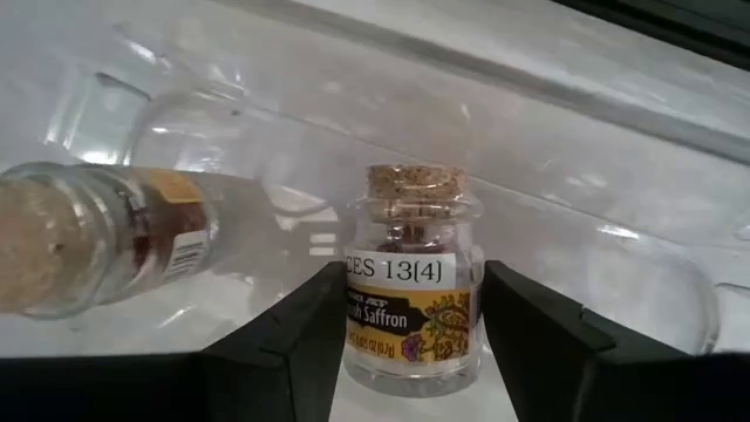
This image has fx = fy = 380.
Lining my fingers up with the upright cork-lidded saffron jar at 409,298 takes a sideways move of 4 mm to the left.
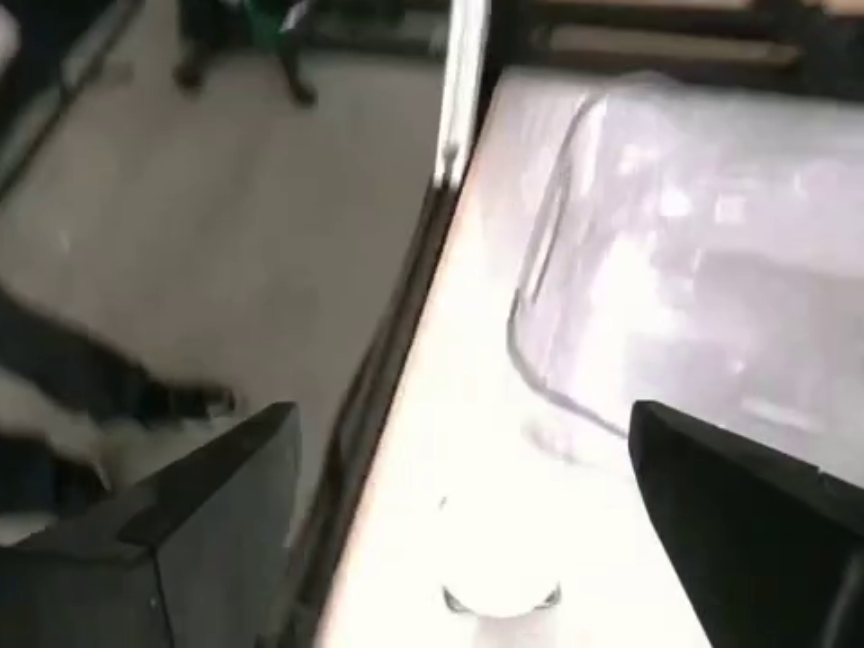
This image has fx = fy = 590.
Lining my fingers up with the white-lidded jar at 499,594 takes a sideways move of 31 mm to the right.
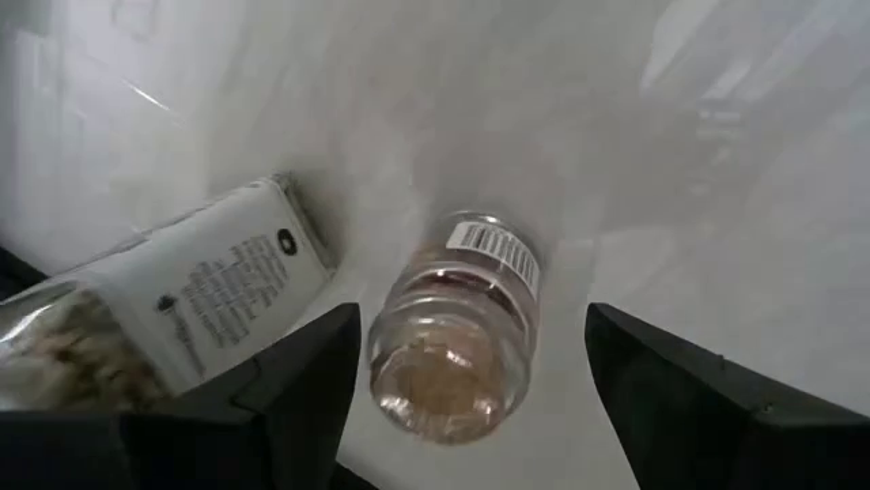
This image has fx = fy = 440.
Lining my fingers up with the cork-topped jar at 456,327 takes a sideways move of 6 mm to the left.
